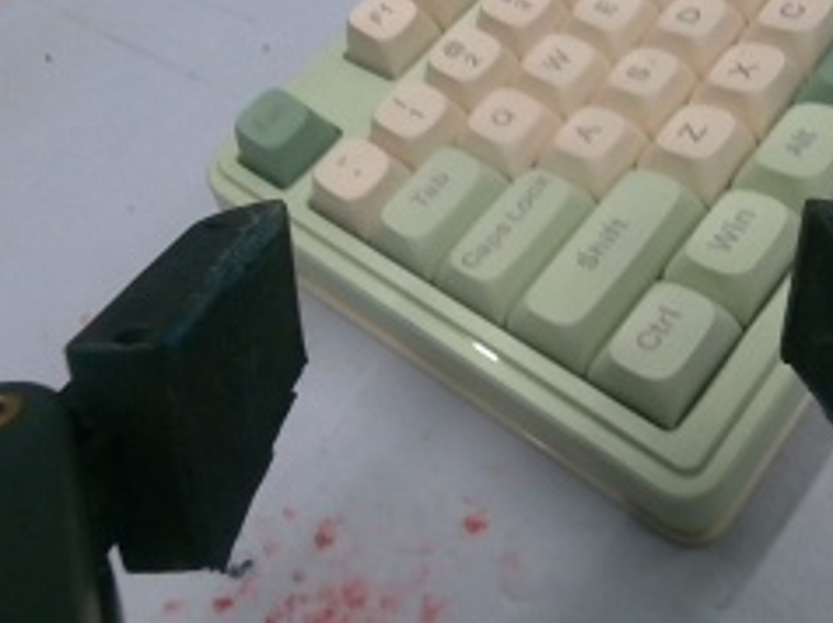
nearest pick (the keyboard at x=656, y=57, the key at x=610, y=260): the key
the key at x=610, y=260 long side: 4 cm
